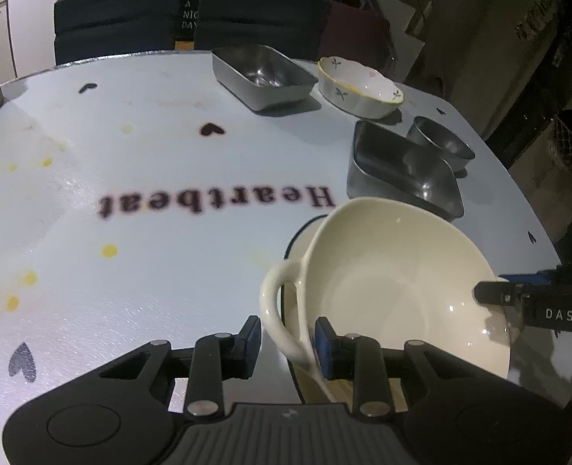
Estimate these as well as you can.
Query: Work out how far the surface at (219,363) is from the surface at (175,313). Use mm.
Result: About 123 millimeters apart.
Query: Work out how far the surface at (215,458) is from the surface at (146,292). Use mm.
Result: About 173 millimeters apart.
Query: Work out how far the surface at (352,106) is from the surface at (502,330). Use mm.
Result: About 347 millimeters apart.
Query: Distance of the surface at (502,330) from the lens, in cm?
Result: It's 17.7 centimeters away.
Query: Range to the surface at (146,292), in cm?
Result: It's about 19.1 centimeters away.
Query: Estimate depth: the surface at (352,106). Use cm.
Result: Roughly 39.4 centimeters.
